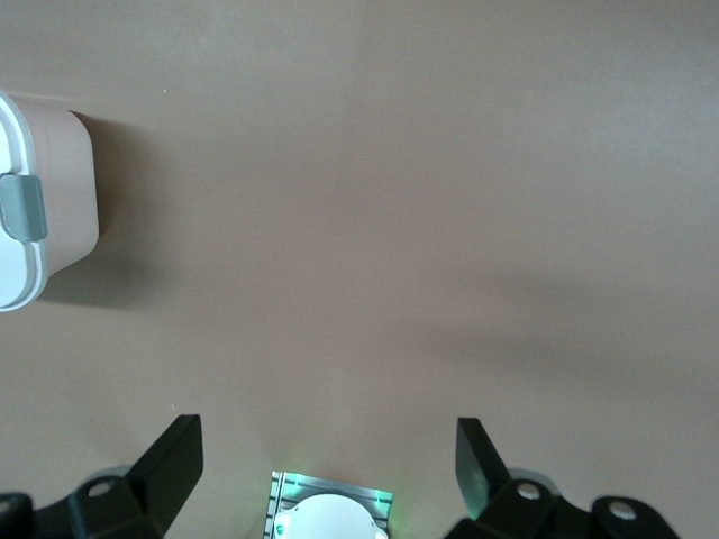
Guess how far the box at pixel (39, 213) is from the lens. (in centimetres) roughly 44.0 cm
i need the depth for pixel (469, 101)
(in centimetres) roughly 51.2 cm
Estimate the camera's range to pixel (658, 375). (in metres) roughly 0.601 m
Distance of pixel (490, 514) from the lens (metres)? roughly 0.096 m
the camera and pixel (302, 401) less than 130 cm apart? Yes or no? yes
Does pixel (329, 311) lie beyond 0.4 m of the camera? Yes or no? yes
